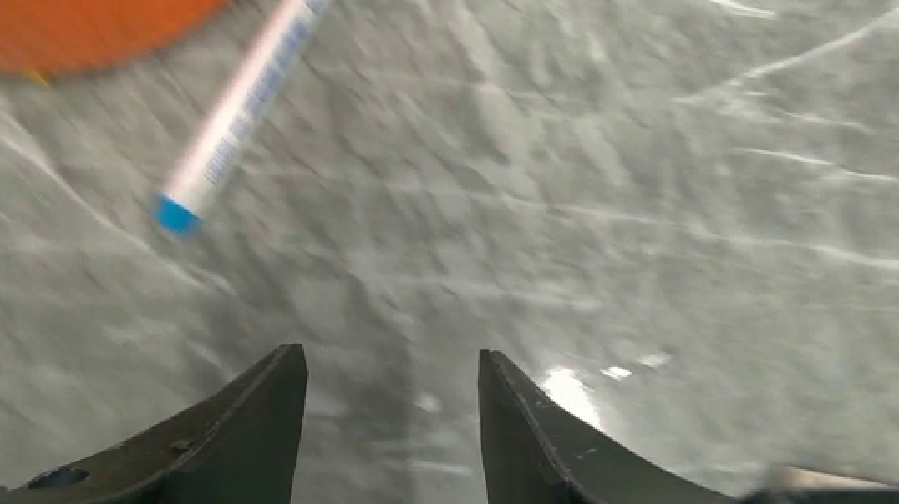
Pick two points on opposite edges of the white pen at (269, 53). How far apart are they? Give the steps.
Physical size ≈ 1.2 cm
Edges: (253, 44), (289, 65)
Size in pixels = sqrt((289 - 253)^2 + (65 - 44)^2) = 42 px
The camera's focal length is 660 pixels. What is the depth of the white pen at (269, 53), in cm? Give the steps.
Distance from the camera = focal length * physical size / size in pixels = 660 * 1.2 / 42 = 18.9 cm
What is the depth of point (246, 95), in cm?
19.0
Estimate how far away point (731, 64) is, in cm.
21.6
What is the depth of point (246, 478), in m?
0.100
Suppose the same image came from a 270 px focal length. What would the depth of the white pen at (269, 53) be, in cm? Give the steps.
Distance from the camera = focal length * physical size / size in pixels = 270 * 1.2 / 42 = 7.7 cm
